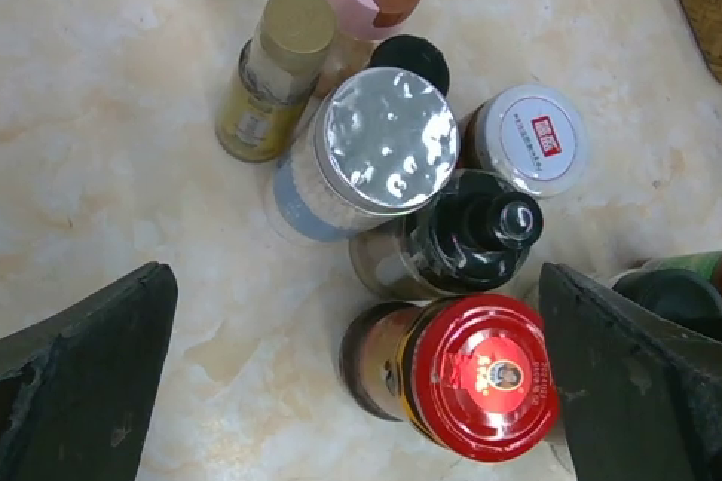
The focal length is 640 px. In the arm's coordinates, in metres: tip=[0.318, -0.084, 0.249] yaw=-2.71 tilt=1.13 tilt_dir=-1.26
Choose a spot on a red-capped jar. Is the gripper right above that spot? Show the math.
Red-capped jar: at (446, 361)
Spot straight below the gripper: (249, 324)
Error right in the picture ≈ 0.062 m
Error up in the picture ≈ -0.020 m
Picture right, in the arm's axes = (cos(yaw), sin(yaw)) = (cos(-2.71), sin(-2.71)) = (-0.908, -0.418)
Picture up, in the arm's axes = (-sin(yaw), cos(yaw)) = (0.418, -0.908)
Move = error right × picture right + error up × picture up = 0.062 × (-0.908, -0.418) + (-0.020) × (0.418, -0.908) = (-0.065, -0.008) m
Goal = tip + move = (0.318, -0.084) + (-0.065, -0.008) = (0.253, -0.092) m
Distance to move = √((-0.065)² + (-0.008)²) = 0.065 m
Lined up (within 0.02 m)? 0.065 ≥ 0.02, so no
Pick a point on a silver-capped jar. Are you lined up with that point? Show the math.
Silver-capped jar: at (367, 165)
Spot straight below the gripper: (249, 324)
Error right in the picture ≈ 0.026 m
Error up in the picture ≈ 0.053 m
Picture right, in the arm's axes = (cos(yaw), sin(yaw)) = (cos(-2.71), sin(-2.71)) = (-0.908, -0.418)
Picture up, in the arm's axes = (-sin(yaw), cos(yaw)) = (0.418, -0.908)
Move = error right × picture right + error up × picture up = 0.026 × (-0.908, -0.418) + 0.053 × (0.418, -0.908) = (-0.001, -0.059) m
Goal = tip + move = (0.318, -0.084) + (-0.001, -0.059) = (0.317, -0.143) m
Distance to move = √((-0.001)² + (-0.059)²) = 0.059 m
Lined up (within 0.02 m)? 0.059 ≥ 0.02, so no
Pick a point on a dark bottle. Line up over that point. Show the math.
Dark bottle: at (450, 250)
Spot straight below the gripper: (249, 324)
Error right in the picture ≈ 0.077 m
Error up in the picture ≈ 0.028 m
Picture right, in the arm's axes = (cos(yaw), sin(yaw)) = (cos(-2.71), sin(-2.71)) = (-0.908, -0.418)
Picture up, in the arm's axes = (-sin(yaw), cos(yaw)) = (0.418, -0.908)
Move = error right × picture right + error up × picture up = 0.077 × (-0.908, -0.418) + 0.028 × (0.418, -0.908) = (-0.058, -0.058) m
Goal = tip + move = (0.318, -0.084) + (-0.058, -0.058) = (0.260, -0.142) m
Distance to move = √((-0.058)² + (-0.058)²) = 0.082 m
Lined up already (within 0.02 m)? 0.082 ≥ 0.02, so no
